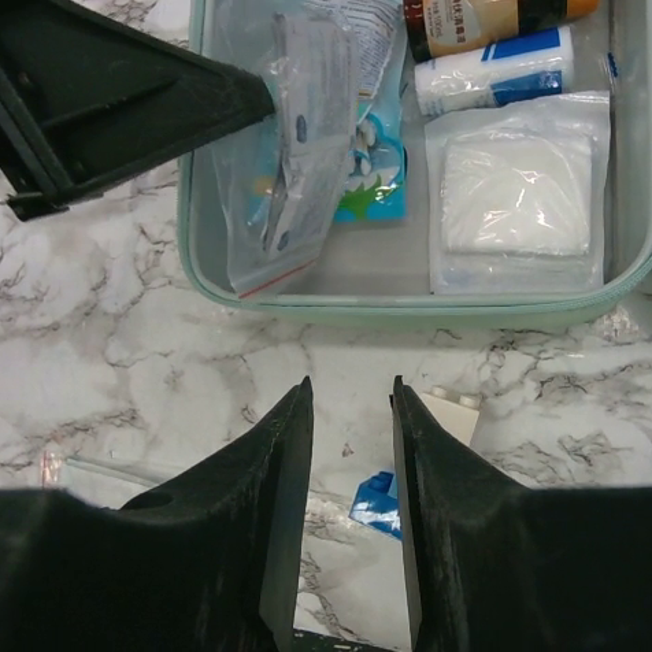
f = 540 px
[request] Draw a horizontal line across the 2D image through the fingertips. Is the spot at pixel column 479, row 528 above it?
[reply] No.
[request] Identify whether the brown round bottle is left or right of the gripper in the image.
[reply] Right.
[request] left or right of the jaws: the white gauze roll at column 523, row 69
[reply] Right.
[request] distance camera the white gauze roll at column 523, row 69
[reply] 11.0 inches.
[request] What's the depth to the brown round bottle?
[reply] 11.2 inches.
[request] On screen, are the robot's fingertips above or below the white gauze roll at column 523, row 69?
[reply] Below.
